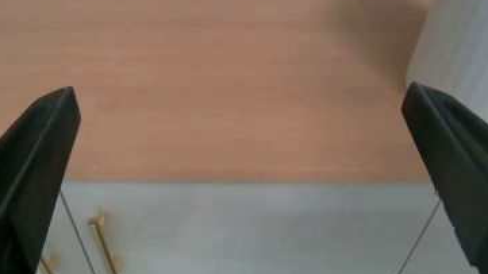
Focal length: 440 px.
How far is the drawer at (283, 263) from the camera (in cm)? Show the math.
Real span ≈ 39.6 cm
Opposite edges: (90, 263), (400, 264)
Apparent span = √((400 − 90)² + (264 − 263)²) = 310 px
Depth = focal length × real span ÷ apparent span = 440 × 39.6 ÷ 310 = 56.2 cm
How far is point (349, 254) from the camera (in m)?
0.543
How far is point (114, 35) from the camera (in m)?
0.586
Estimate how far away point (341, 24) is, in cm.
59.8
